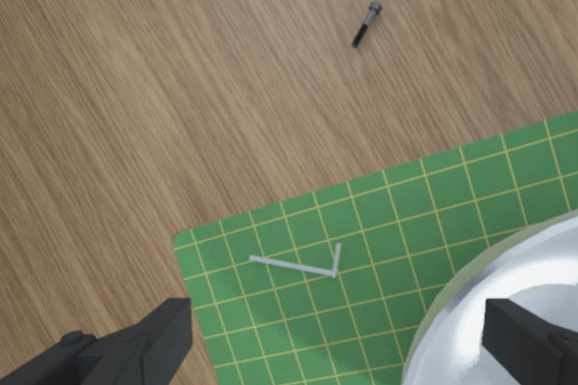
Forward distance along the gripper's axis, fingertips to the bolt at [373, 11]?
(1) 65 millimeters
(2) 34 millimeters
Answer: 1
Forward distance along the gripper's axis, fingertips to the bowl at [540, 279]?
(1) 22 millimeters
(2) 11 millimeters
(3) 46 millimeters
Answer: 3
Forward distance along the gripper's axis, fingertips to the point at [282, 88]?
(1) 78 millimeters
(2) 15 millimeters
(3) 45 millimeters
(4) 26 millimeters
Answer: 1
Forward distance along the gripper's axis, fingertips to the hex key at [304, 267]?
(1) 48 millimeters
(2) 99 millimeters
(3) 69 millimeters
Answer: 3
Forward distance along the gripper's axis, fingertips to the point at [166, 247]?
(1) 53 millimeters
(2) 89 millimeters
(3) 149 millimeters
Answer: 2
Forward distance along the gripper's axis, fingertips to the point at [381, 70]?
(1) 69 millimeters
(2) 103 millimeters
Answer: 1
